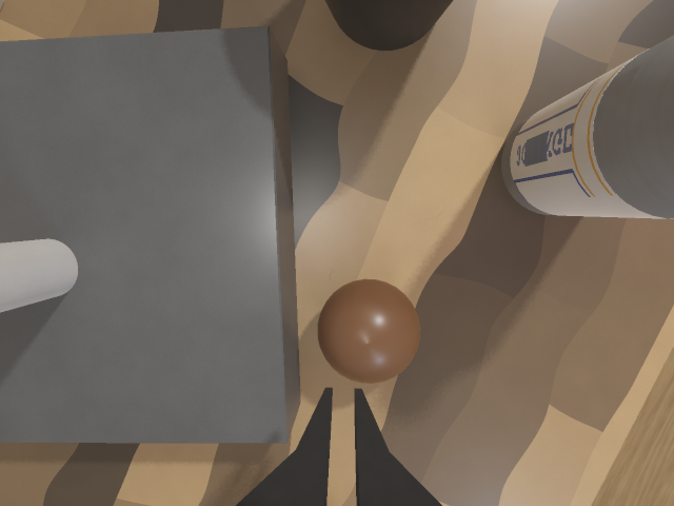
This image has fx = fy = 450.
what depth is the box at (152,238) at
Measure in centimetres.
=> About 20.5 centimetres.
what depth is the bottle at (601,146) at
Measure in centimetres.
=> About 13.8 centimetres.
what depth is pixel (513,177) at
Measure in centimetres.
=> About 22.2 centimetres.
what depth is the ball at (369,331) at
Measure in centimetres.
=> About 19.9 centimetres.
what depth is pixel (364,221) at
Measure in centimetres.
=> About 24.5 centimetres.
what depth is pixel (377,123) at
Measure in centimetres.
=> About 23.9 centimetres.
